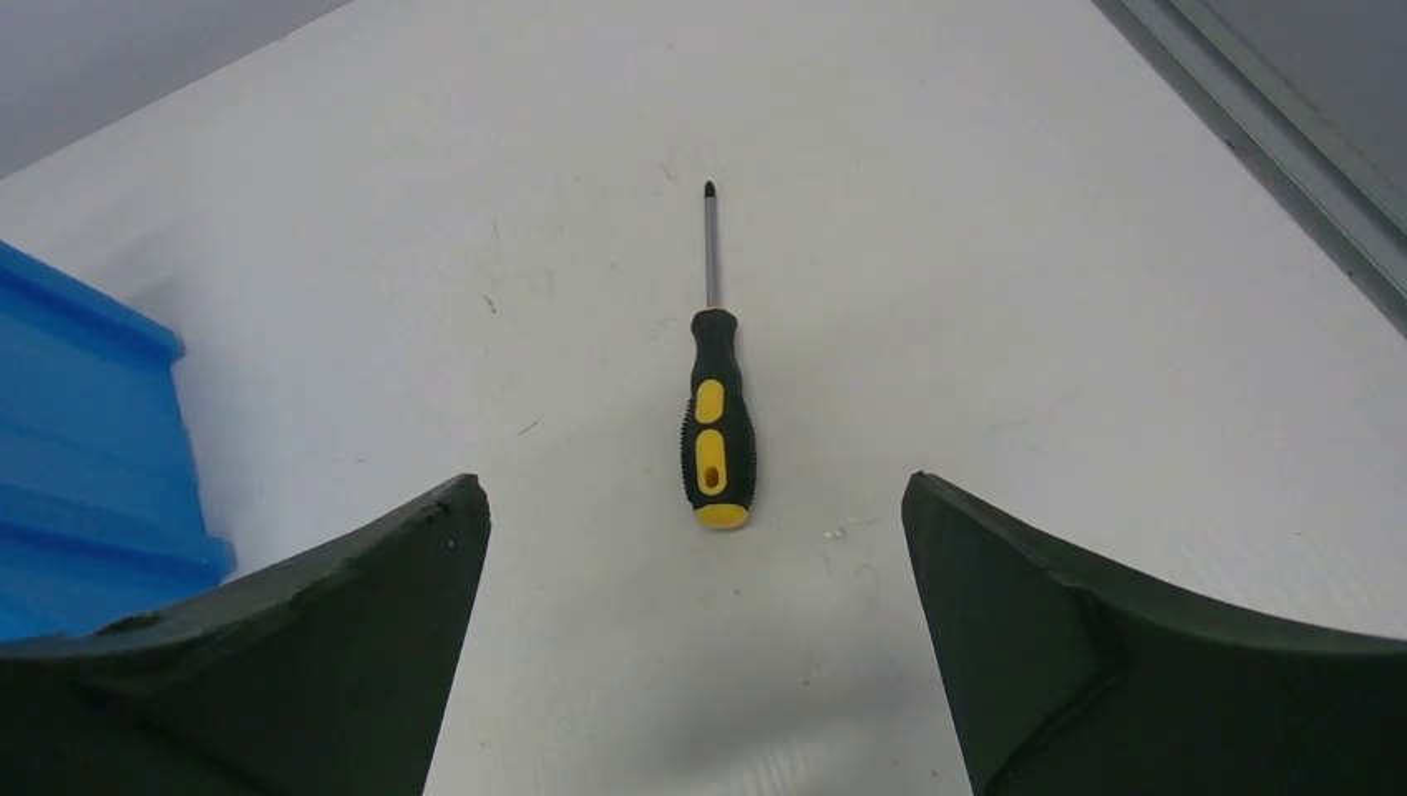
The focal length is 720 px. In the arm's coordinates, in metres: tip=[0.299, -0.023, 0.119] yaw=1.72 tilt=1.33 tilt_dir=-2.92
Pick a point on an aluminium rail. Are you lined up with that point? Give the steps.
Aluminium rail: pixel (1278, 133)
Where the gripper would land, going straight down: (790, 584)
Gap right in the picture: about 0.188 m
Gap up in the picture: about 0.151 m
Picture right, in the arm's axes = (cos(yaw), sin(yaw)) = (cos(1.72), sin(1.72)) = (-0.149, 0.989)
Picture up, in the arm's axes = (-sin(yaw), cos(yaw)) = (-0.989, -0.149)
Move = gap right * picture right + gap up * picture up = 0.188 * (-0.149, 0.989) + 0.151 * (-0.989, -0.149) = (-0.177, 0.163) m
Goal = tip + move = (0.299, -0.023) + (-0.177, 0.163) = (0.122, 0.140) m
Length of the move = sqrt((-0.177)^2 + 0.163^2) = 0.241 m
Lined up (within 0.02 m)? 0.241 >= 0.02, so no
